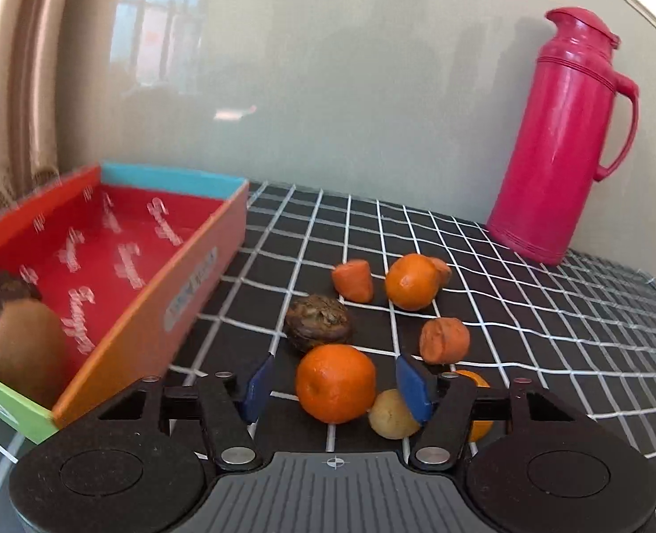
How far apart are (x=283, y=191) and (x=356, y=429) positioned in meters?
0.33

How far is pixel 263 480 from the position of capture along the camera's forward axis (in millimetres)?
51

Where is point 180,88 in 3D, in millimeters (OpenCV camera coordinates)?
(-222, -269, 411)

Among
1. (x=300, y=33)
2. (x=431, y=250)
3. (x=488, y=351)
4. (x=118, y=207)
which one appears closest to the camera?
(x=488, y=351)

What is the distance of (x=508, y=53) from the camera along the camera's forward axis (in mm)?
351

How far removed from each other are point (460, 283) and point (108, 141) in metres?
0.57

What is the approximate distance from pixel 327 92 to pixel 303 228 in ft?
0.72

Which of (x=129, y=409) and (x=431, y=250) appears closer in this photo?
(x=129, y=409)

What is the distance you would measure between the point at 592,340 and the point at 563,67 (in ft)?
1.06

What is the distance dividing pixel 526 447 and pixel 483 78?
479mm

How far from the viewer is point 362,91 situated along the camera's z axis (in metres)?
0.41

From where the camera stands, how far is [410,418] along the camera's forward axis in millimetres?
133

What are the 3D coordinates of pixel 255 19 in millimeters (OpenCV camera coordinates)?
(-103, -346, 360)

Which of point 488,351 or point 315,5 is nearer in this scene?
point 488,351

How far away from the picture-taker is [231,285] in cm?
22.8

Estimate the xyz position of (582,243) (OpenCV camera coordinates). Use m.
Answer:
(0.463, -0.047, 0.474)

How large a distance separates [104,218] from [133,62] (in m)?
0.31

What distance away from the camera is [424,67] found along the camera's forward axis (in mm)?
382

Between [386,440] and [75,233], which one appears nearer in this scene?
[386,440]

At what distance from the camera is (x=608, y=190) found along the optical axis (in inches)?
16.57

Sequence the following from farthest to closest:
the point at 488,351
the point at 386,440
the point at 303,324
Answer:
the point at 488,351 > the point at 303,324 > the point at 386,440

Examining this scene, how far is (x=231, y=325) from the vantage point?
0.19 m

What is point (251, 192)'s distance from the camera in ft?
1.29
